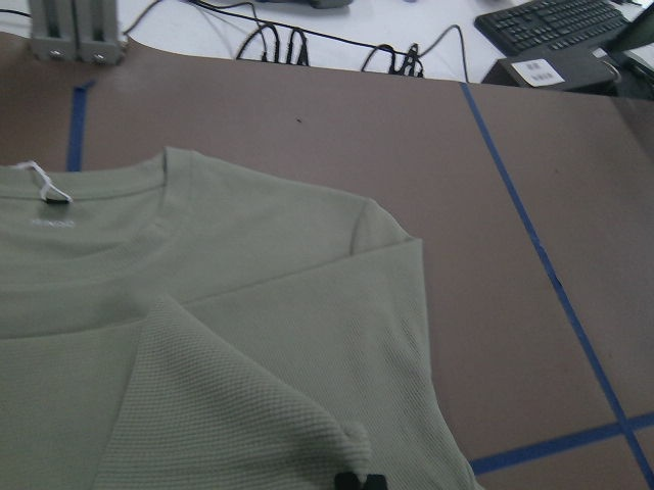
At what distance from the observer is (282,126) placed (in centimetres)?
43.6

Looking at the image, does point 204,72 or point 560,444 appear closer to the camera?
point 560,444

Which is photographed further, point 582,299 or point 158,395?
point 582,299

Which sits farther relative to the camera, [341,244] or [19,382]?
[341,244]

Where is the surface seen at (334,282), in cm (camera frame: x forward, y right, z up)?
(36.4, 0.5, -2.6)

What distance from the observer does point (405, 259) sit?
15.42 inches

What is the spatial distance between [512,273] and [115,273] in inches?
12.85

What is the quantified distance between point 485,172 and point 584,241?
0.120 m

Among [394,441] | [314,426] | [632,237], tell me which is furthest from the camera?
[632,237]

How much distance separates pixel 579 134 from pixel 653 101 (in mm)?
210

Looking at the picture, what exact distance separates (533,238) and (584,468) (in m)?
0.205

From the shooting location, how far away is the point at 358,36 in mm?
730

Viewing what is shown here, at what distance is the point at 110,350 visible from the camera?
0.290 metres

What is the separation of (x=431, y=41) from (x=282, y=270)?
59.4cm

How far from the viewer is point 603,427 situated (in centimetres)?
37.1

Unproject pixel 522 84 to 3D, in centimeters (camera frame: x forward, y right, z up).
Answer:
(67.0, 27.5, 23.1)

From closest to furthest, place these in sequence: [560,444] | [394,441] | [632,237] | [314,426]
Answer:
[314,426] < [394,441] < [560,444] < [632,237]

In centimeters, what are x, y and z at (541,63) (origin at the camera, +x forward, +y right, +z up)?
(71.8, 32.3, 27.9)

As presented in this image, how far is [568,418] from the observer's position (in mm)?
366

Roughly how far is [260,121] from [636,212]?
0.425m

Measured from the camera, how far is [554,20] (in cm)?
92.4

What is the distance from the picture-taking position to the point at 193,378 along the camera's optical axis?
0.851ft

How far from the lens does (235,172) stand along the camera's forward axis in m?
0.391
